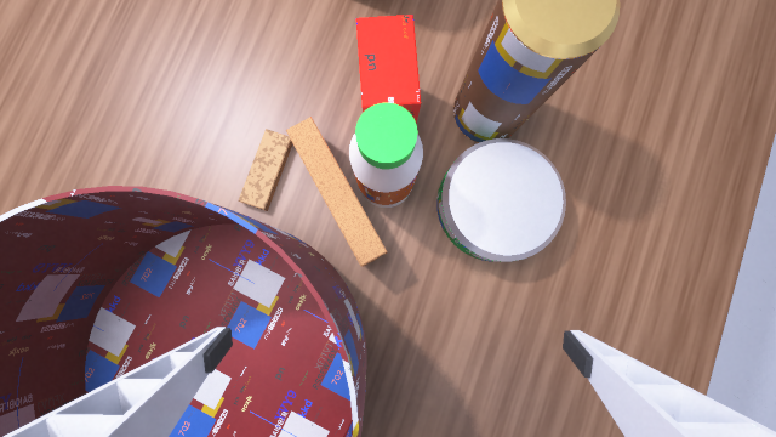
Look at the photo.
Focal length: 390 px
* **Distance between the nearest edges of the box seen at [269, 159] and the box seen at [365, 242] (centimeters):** 0.5
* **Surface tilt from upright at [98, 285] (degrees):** 2
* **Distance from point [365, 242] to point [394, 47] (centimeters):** 11.7
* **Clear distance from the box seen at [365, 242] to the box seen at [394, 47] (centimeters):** 2.6
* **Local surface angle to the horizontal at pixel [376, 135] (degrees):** 0
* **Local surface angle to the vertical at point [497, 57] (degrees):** 0
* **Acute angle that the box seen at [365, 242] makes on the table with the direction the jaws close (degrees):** 60
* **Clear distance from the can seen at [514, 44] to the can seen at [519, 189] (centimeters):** 0.4
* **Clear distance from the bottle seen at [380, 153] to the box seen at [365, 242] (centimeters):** 0.5
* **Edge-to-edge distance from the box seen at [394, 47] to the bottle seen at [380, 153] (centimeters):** 0.4
